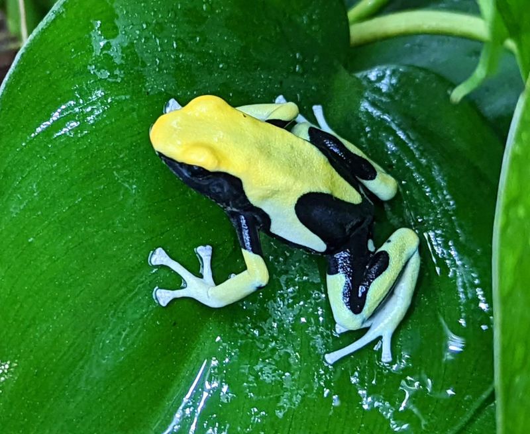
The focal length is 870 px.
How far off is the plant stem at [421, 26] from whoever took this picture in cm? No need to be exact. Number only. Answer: 14
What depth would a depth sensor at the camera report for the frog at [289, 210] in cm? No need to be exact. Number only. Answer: 12
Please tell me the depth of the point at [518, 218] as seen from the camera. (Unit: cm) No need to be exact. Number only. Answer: 8
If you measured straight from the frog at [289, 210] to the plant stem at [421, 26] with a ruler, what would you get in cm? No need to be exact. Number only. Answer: 4
